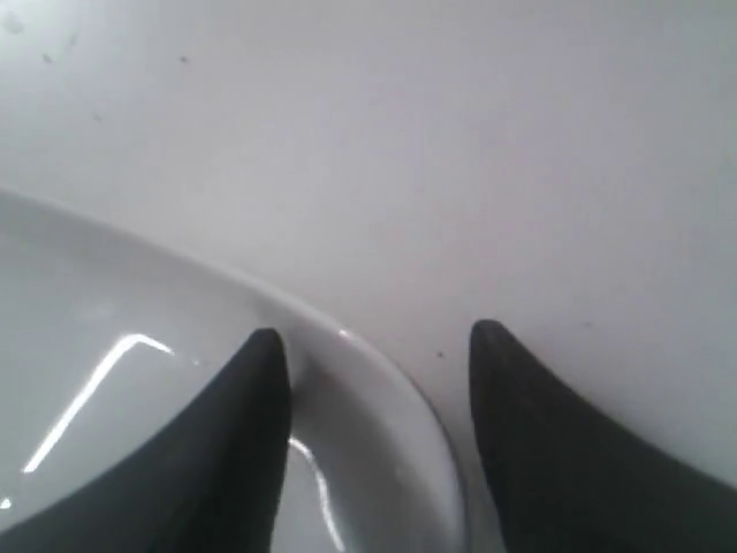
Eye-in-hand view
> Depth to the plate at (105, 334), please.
14.1cm
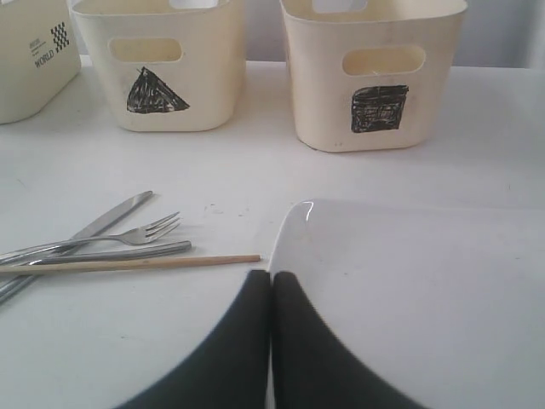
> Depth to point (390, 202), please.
41.3cm
